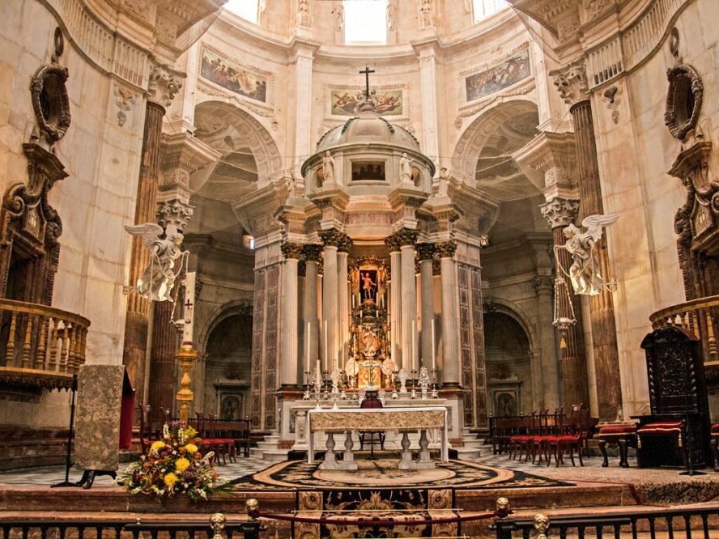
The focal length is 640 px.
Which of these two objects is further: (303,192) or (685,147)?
(303,192)

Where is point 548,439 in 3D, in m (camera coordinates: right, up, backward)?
(2.95, -2.65, -9.96)

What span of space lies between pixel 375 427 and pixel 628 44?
350 inches

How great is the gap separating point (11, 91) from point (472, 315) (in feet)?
44.2

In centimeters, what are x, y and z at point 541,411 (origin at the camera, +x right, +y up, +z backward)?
(635, -496, -2228)

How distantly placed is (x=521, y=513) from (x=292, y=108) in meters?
17.5

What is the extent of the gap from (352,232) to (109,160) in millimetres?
6114

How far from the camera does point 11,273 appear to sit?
33.0 feet

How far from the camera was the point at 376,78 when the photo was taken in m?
22.2

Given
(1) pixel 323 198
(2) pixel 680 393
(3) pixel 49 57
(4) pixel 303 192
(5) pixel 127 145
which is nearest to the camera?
(2) pixel 680 393

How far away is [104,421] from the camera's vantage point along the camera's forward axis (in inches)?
269

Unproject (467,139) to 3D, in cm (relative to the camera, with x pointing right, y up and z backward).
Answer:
(351, 422, -2076)

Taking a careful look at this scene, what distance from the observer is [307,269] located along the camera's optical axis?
630 inches

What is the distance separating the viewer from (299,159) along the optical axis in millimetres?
20304

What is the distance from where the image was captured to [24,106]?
9605 millimetres

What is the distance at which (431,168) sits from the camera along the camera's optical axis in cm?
1749

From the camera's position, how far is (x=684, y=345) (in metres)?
8.20

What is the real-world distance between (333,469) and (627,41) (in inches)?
382

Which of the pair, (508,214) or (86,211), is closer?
(86,211)

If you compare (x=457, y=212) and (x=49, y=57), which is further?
(x=457, y=212)

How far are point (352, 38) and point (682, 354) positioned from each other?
60.0 ft

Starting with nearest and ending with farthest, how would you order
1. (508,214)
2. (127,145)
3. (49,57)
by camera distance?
1. (49,57)
2. (127,145)
3. (508,214)

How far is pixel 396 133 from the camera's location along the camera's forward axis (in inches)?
684
